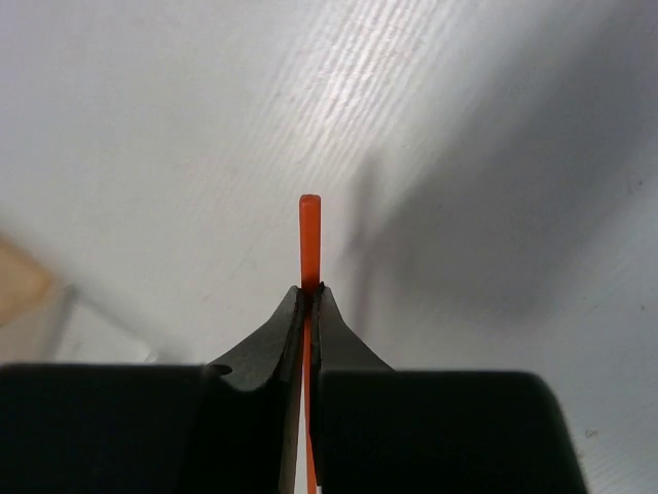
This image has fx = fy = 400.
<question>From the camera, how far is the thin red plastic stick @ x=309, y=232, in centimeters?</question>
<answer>12.6</answer>
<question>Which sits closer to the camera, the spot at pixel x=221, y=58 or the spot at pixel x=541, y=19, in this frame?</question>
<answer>spot at pixel x=541, y=19</answer>
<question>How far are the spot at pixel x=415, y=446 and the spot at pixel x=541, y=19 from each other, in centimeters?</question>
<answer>14.2</answer>
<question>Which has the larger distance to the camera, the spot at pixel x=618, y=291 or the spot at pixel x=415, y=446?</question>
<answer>spot at pixel x=618, y=291</answer>
